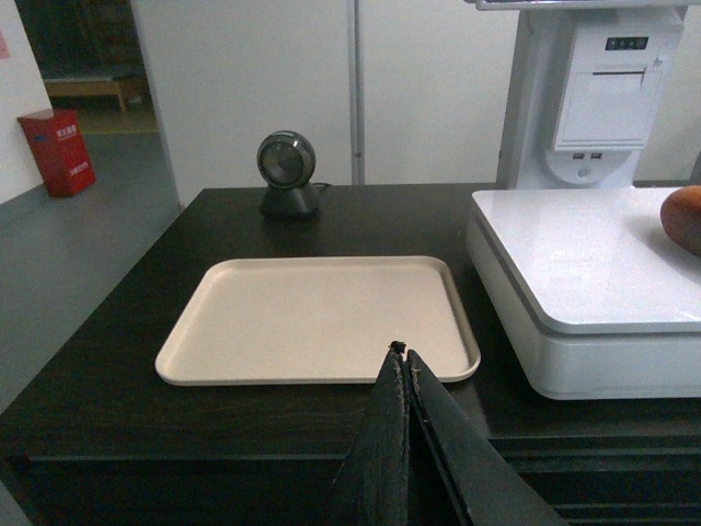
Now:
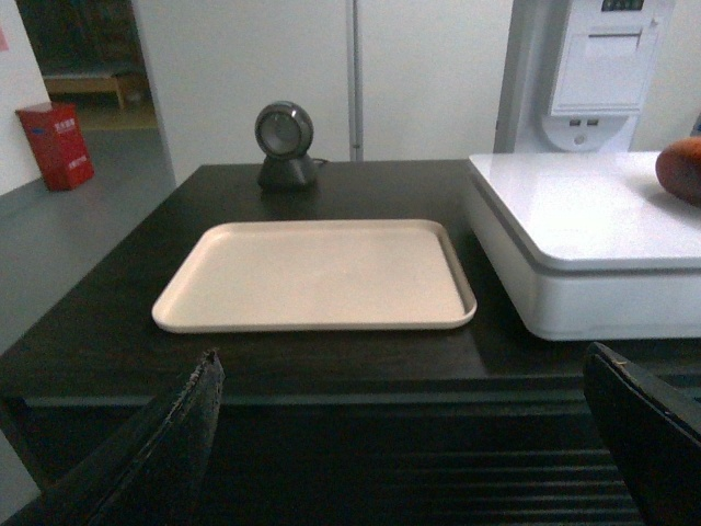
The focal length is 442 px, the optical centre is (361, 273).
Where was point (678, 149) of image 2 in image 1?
[683, 199]
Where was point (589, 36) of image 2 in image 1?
[593, 74]
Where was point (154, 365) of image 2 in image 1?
[159, 421]
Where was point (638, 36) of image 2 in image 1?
[642, 74]
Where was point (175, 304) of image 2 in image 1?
[179, 353]
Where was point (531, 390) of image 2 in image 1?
[535, 450]
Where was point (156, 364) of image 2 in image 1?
[160, 420]
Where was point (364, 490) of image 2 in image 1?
out of view
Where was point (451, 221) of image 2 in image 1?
[454, 255]
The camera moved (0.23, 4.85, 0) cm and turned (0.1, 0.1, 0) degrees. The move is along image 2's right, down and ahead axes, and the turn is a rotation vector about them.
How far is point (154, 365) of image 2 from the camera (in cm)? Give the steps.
Same point in image 1: (159, 421)
Lens distortion: small
With the camera's turn undone = (159, 421) rotated by (-0.1, -0.1, 0) degrees = (158, 422)
Disparity in y = 422 - 365 = 57 px
Pixels from centre = 422 - 273 = 149 px
Depth = (focal length × move down - pixels from centre × move ahead) / disparity = (442 × 4.85 - 149 × 0) / 57 = (2143.7 - 0) / 57 = 2143.7 / 57 = 37.6 cm
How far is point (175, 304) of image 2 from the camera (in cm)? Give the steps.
Same point in image 1: (179, 353)
Lens distortion: small
With the camera's turn undone = (179, 353) rotated by (-0.1, -0.1, 0) degrees = (178, 354)
Disparity in y = 354 - 304 = 50 px
Pixels from centre = 354 - 273 = 81 px
Depth = (focal length × move down - pixels from centre × move ahead) / disparity = (442 × 4.85 - 81 × 0) / 50 = (2143.7 - 0) / 50 = 2143.7 / 50 = 42.9 cm
